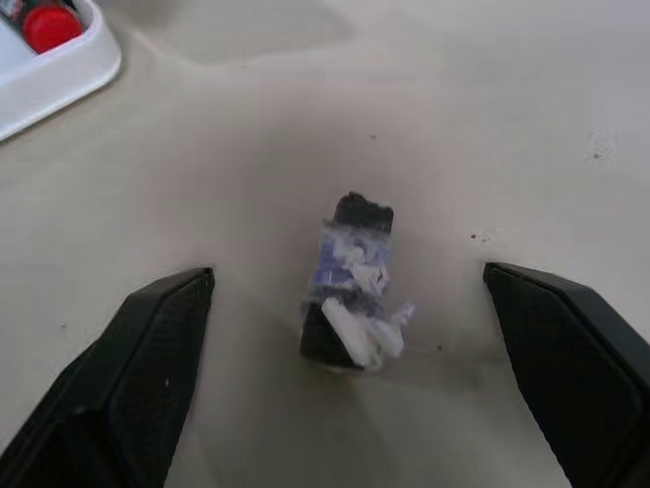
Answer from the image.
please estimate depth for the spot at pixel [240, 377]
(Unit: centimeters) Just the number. 9.0
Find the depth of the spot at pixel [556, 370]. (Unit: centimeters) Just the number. 7.2
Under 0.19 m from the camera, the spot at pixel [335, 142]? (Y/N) Y
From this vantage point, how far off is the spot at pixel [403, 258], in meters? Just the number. 0.106
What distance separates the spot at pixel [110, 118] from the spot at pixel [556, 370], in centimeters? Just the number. 14.0
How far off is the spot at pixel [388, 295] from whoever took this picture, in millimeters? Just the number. 101
